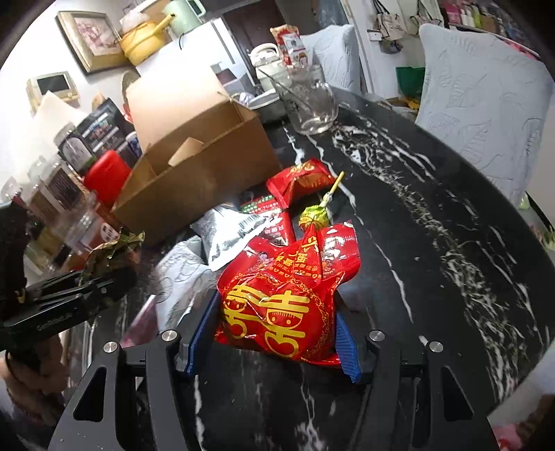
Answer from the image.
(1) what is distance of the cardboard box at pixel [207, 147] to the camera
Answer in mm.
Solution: 223
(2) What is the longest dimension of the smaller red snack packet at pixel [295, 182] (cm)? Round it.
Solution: 7
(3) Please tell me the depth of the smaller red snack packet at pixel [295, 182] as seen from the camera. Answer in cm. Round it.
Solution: 22
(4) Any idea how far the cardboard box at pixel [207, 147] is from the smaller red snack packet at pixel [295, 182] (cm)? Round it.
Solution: 11
